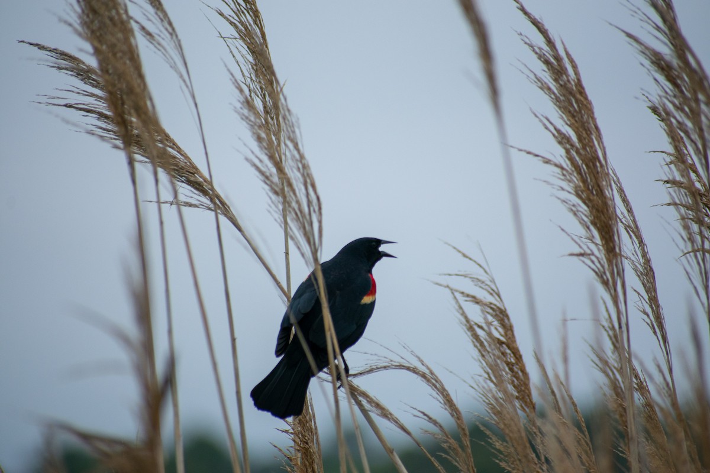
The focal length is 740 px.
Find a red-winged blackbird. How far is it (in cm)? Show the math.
Location: (309, 322)
Edges: (267, 410), (375, 238)
Apparent size = √((375 - 267)² + (410 - 238)²) = 203 px
Actual size ≈ 20.0 cm
Depth = focal length · actual size / apparent size = 740 · 20.0 / 203 = 72.9 cm
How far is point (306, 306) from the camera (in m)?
0.707
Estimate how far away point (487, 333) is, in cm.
50.8
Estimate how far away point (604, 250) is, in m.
0.512
